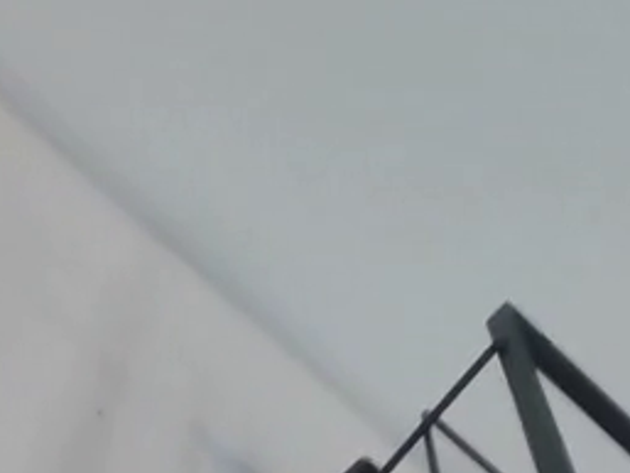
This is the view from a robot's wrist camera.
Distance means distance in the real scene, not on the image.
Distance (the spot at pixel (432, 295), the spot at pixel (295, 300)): 75 mm
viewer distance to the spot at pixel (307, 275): 801 mm
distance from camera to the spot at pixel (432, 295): 793 mm
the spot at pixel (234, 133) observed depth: 779 mm
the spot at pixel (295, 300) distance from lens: 806 mm
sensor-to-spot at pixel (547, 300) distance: 779 mm
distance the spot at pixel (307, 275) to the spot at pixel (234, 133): 86 mm
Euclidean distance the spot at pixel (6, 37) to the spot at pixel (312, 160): 166 mm
